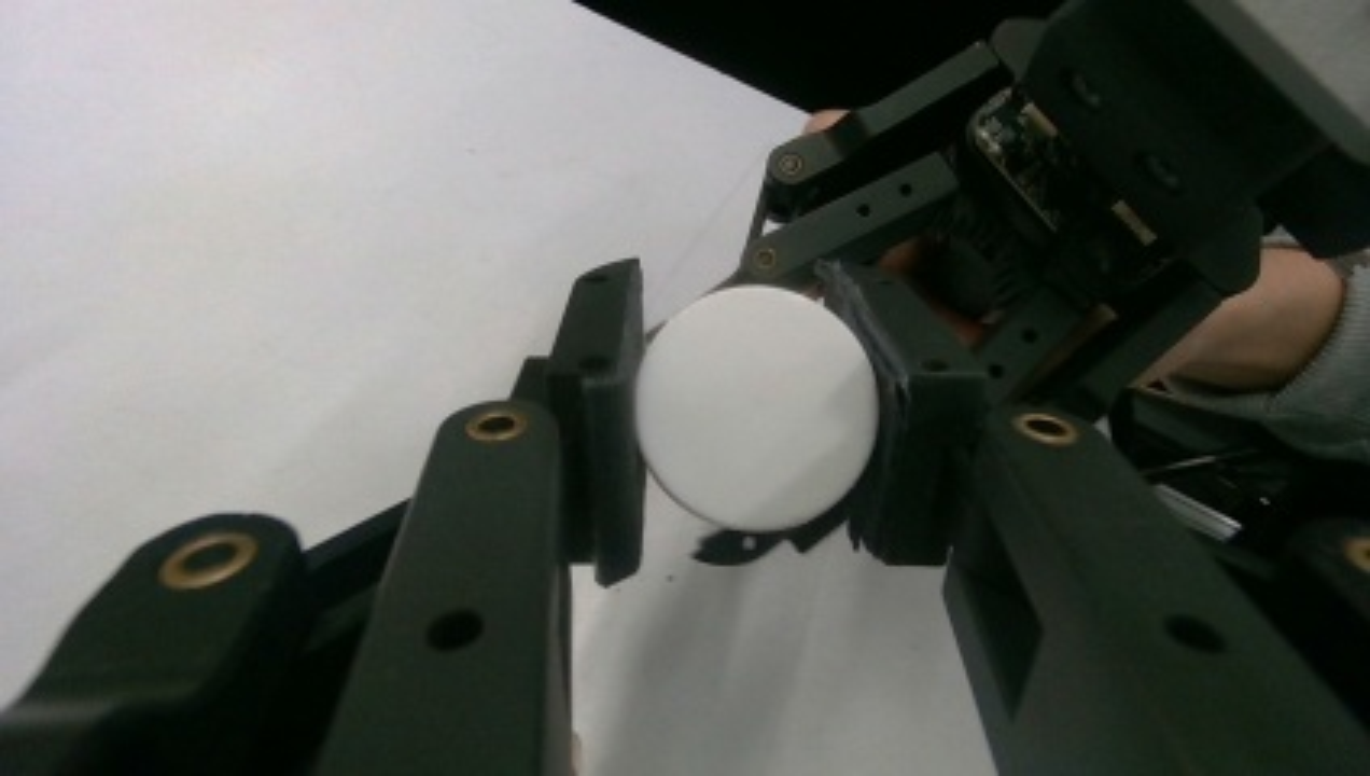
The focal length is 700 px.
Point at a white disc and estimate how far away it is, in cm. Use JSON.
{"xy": [757, 402], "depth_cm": 9.3}
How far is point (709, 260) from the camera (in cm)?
30.4
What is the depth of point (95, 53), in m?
0.275
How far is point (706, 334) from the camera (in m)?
0.095
